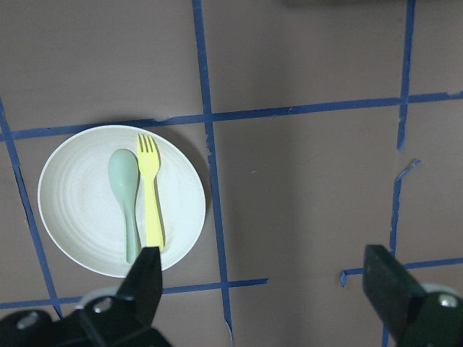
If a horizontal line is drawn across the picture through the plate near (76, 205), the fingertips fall below it.
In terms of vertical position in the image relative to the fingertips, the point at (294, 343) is further down.
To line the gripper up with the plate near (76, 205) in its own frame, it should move 22 centimeters to the left and 6 centimeters down.
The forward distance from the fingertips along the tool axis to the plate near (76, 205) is 26 centimeters.
